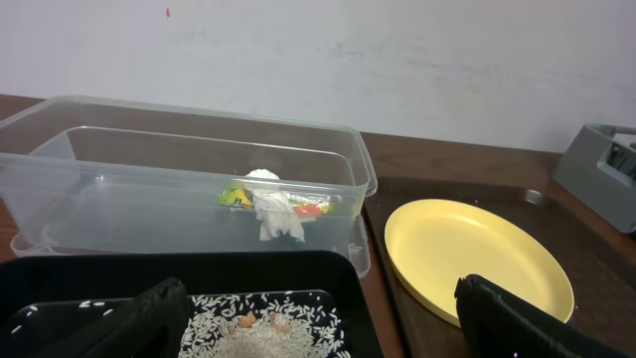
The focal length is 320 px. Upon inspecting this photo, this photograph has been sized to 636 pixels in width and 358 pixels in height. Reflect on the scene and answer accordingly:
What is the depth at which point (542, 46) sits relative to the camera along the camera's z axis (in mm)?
552

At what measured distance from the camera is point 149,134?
0.354 meters

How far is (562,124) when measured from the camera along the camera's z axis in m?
0.633

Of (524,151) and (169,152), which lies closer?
(169,152)

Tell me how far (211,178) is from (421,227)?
251 mm

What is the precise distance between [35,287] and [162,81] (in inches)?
15.75

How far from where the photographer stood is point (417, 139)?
2.043 feet

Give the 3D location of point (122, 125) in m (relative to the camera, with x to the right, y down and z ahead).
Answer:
(-0.214, -0.058, 0.347)

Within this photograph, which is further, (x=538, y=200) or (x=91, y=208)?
(x=538, y=200)

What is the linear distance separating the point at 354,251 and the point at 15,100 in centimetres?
60.6

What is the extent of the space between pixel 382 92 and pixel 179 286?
1.781 feet

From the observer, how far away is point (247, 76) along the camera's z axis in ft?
1.800

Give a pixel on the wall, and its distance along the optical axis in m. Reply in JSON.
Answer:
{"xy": [397, 60], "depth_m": 0.551}

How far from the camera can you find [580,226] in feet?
1.384

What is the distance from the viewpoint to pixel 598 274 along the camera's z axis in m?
0.358

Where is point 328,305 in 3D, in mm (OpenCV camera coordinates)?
(7, 108, 276)

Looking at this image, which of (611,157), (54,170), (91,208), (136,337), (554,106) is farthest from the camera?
(554,106)

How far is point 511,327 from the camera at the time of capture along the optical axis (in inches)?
2.78
